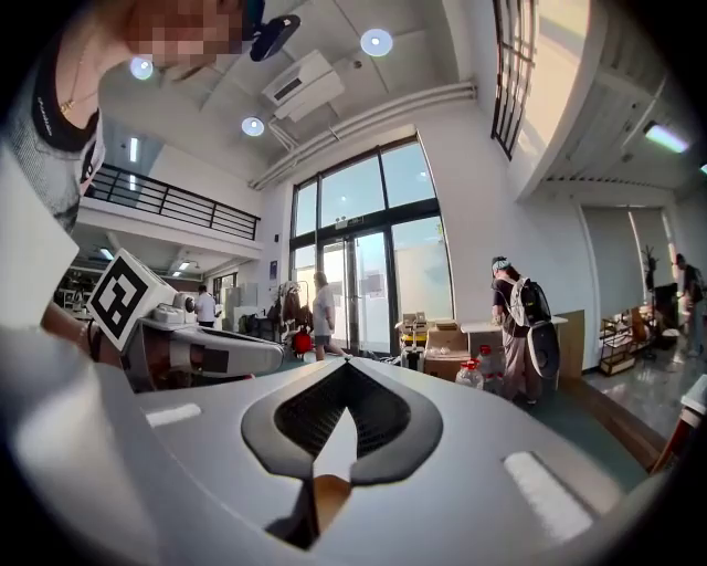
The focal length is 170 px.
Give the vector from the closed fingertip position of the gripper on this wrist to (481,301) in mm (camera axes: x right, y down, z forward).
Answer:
(1709, 257, 1750)

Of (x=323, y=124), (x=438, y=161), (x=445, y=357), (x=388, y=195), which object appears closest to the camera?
(x=445, y=357)

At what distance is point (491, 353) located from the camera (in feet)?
4.483

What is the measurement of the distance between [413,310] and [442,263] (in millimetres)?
863

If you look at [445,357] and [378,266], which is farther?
[378,266]

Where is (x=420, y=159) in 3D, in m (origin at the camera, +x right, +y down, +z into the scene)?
(1.312, -2.237, 2.651)

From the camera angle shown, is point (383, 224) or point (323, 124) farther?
point (323, 124)

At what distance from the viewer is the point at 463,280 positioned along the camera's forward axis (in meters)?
2.006

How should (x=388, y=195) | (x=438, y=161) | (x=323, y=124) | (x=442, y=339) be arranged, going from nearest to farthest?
(x=442, y=339) < (x=438, y=161) < (x=388, y=195) < (x=323, y=124)

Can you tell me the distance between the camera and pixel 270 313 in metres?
3.504

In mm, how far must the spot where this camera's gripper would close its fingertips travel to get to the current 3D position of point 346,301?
3040

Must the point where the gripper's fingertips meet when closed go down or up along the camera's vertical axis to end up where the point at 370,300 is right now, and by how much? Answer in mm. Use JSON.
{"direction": "down", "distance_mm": 347}

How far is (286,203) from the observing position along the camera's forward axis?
3.974 meters

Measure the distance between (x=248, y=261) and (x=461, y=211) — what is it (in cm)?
525.5

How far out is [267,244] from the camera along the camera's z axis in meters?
4.042

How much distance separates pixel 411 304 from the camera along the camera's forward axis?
8.508ft

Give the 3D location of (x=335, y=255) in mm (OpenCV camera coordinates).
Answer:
(-326, -446, 3393)

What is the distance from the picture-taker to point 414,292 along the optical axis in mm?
2587

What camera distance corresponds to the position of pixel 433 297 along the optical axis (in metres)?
2.430

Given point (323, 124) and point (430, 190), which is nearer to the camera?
point (430, 190)

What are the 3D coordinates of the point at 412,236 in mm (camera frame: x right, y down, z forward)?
(1044, -707, 2697)

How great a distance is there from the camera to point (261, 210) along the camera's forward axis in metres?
4.395

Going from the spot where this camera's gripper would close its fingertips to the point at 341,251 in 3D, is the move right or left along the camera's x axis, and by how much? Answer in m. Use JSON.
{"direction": "left", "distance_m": 0.179}

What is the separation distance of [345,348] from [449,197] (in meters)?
3.150

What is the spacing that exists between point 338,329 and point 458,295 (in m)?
2.209

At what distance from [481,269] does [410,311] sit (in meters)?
1.226

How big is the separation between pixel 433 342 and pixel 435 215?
1.967 meters
